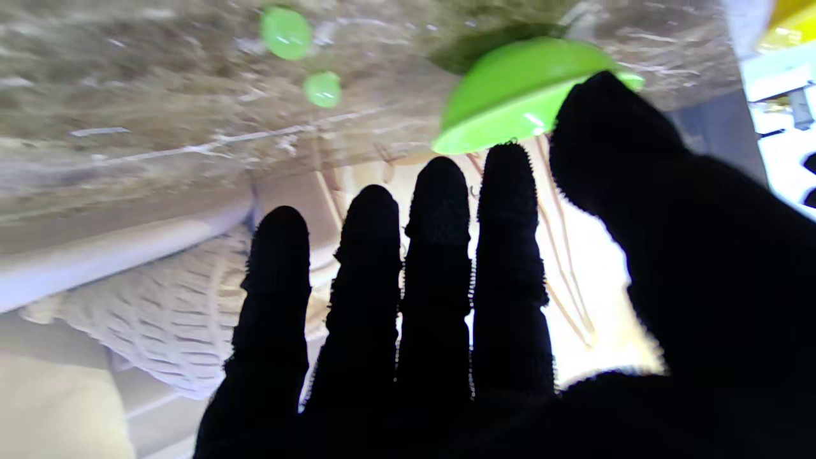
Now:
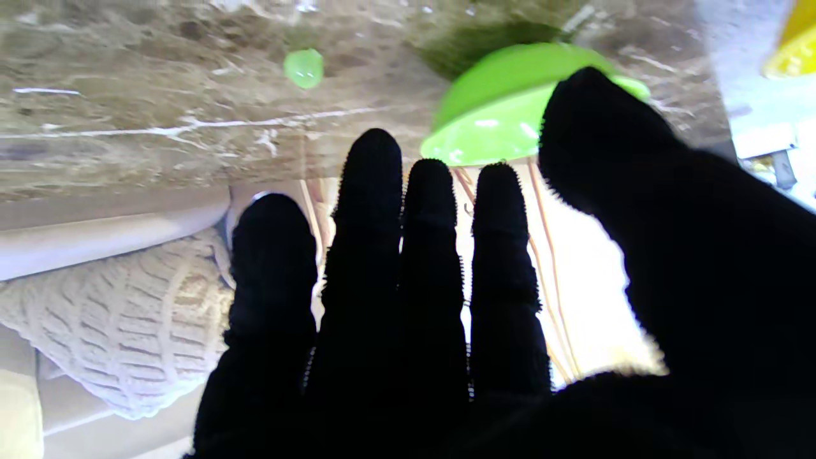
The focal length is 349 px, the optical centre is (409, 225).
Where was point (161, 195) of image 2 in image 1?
[192, 199]
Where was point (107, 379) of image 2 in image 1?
[171, 367]
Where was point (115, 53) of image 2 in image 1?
[158, 96]
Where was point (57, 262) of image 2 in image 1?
[111, 269]
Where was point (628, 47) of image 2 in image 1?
[624, 28]
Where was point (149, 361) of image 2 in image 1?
[204, 349]
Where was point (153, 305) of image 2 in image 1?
[200, 299]
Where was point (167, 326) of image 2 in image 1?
[215, 317]
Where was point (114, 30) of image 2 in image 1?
[158, 79]
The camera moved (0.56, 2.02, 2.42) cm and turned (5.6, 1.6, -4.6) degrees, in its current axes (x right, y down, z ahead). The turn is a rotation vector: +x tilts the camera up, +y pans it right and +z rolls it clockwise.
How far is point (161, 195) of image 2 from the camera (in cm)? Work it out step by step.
Same point in image 1: (192, 199)
Lens distortion: small
Without the rotation = (192, 199) rotated by (-5.6, -1.6, 4.6) degrees = (181, 215)
Parallax in x = 181 - 161 = 20 px
Pixels from centre = 181 - 409 = -228 px
Depth = (focal length * move right - pixels from centre * move ahead) / parallax = (349 * 0.56 - (-228) * 2.42) / 20 = (195.44 - (-551.76)) / 20 = 747.2 / 20 = 37.4 cm
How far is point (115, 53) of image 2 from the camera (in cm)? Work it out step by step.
Same point in image 1: (158, 96)
Lens distortion: small
Without the rotation = (158, 96) rotated by (-5.6, -1.6, 4.6) degrees = (161, 112)
Parallax in y = 112 - 53 = 59 px
Pixels from centre = 112 - 225 = -113 px
Depth = (focal length * move down - pixels from centre * move ahead) / parallax = (349 * 2.02 - (-113) * 2.42) / 59 = (704.98 - (-273.46)) / 59 = 978.44 / 59 = 16.6 cm
